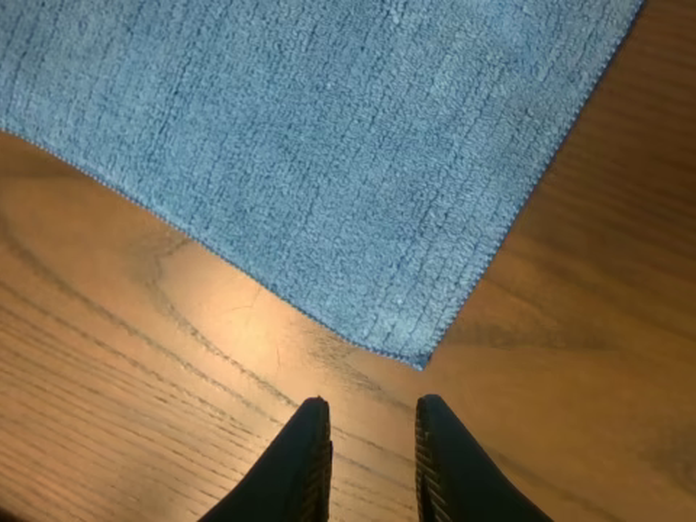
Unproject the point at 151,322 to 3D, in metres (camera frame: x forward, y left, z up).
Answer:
(0.224, 0.092, -0.029)

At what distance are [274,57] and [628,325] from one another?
0.577 ft

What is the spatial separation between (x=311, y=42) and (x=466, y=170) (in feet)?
0.26

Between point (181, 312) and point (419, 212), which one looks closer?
point (419, 212)

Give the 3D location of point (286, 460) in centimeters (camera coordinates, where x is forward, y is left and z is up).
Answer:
(6.7, 0.9, -2.8)

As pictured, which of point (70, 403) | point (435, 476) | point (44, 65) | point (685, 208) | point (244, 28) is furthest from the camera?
point (70, 403)

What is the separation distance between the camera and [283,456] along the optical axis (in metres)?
0.07

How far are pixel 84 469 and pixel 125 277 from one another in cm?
10.4

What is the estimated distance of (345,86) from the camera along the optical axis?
0.19 m

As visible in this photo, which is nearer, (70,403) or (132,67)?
(132,67)

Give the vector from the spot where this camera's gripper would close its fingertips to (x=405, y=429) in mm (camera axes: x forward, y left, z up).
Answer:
(107, -21, -38)

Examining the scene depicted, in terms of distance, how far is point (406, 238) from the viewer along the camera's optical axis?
0.19 meters

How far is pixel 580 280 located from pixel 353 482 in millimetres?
131

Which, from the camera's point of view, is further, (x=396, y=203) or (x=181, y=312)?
(x=181, y=312)

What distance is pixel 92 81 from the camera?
0.701ft

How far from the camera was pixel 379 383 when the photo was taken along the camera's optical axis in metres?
0.20

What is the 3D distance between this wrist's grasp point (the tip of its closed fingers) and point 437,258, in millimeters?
105

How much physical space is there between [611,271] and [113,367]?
22.6 cm

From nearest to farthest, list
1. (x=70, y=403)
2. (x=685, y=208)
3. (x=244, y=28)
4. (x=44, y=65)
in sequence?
1. (x=685, y=208)
2. (x=244, y=28)
3. (x=44, y=65)
4. (x=70, y=403)

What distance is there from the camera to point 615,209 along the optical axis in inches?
6.76

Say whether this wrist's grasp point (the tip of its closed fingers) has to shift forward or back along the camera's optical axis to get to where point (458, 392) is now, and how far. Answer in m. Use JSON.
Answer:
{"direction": "forward", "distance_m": 0.099}

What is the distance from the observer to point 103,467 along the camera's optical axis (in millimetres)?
240

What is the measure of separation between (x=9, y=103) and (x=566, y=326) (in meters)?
0.27

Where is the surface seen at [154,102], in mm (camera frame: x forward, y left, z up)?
(208, 84, 69)

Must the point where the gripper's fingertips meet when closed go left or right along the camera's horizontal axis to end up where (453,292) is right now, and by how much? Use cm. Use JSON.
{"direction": "right", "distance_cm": 3.9}

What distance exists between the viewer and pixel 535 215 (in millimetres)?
179

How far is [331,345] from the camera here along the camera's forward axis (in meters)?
0.20
